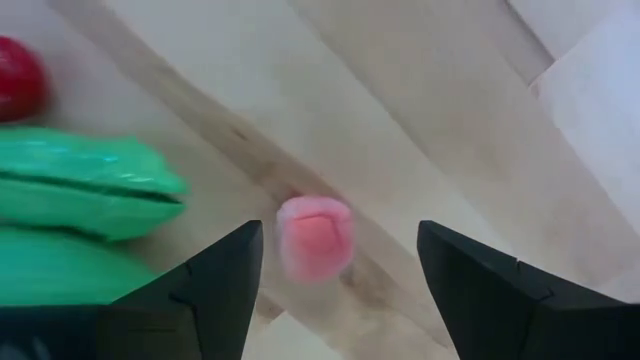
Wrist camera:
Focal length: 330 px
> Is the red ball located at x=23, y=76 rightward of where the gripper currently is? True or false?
False.
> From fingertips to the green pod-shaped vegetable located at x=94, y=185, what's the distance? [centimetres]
It measures 8.7 centimetres.
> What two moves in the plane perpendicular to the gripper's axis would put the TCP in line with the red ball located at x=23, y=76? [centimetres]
It's 10.7 centimetres left and 5.1 centimetres up in the gripper's frame.
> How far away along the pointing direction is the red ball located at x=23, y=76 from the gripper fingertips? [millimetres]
About 14 millimetres along the axis.
